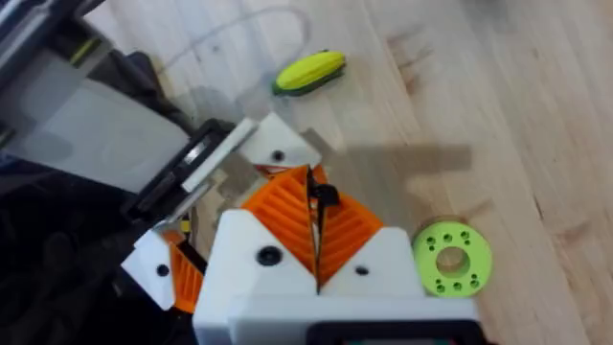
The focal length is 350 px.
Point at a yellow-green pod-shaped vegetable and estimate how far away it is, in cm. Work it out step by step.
Position in the image: (308, 71)
Opposite edges: (273, 92), (343, 54)
Apparent span = √((343 − 273)² + (92 − 54)²) = 80 px
Real span ≈ 9.3 cm
Depth = focal length × real span ÷ apparent span = 350 × 9.3 ÷ 80 = 40.7 cm
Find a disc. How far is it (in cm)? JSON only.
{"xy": [451, 259], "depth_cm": 41.9}
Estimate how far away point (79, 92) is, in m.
0.192
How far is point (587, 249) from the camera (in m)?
0.401
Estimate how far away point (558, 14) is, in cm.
39.1
